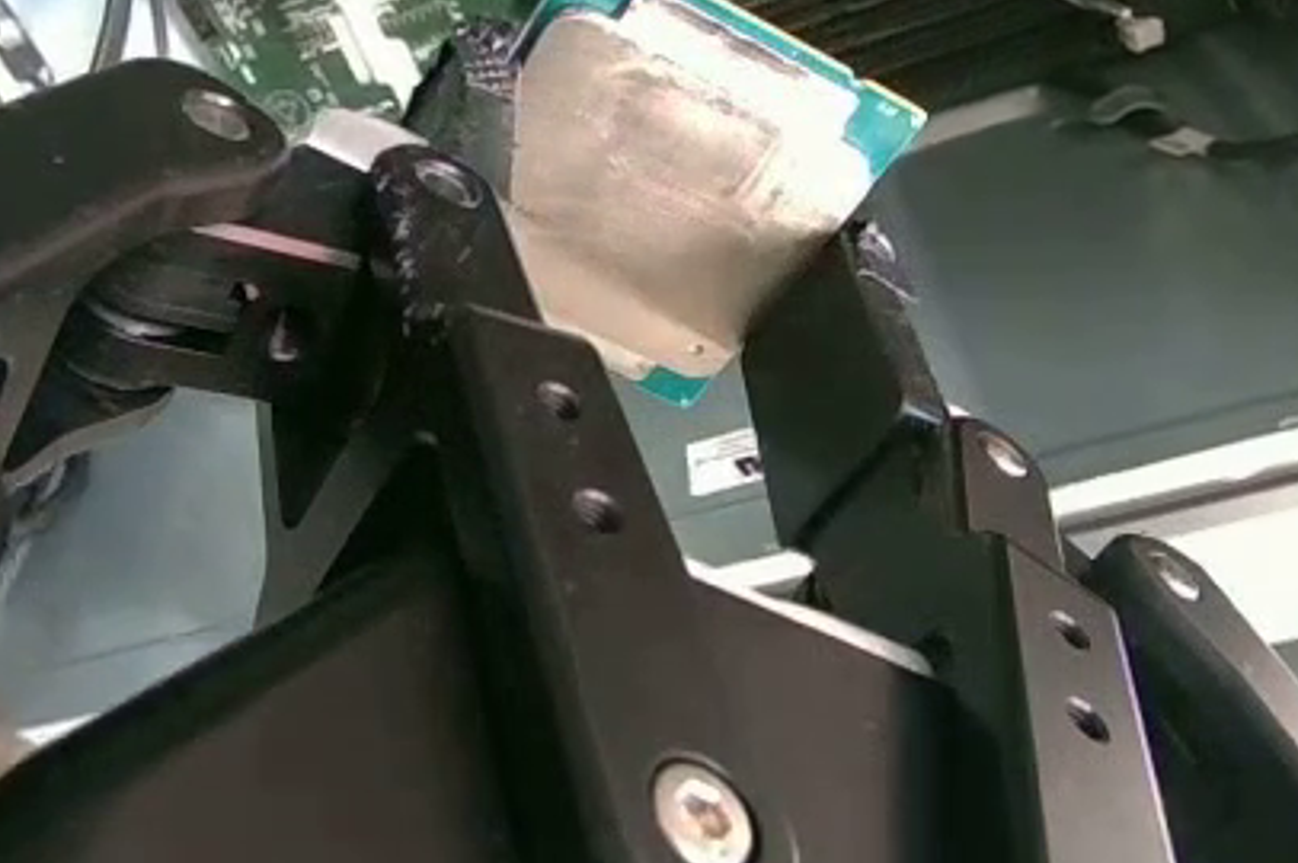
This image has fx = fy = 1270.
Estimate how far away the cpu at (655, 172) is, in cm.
14.9
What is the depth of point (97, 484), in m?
0.356
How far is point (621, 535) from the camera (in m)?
0.078
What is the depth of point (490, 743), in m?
0.069
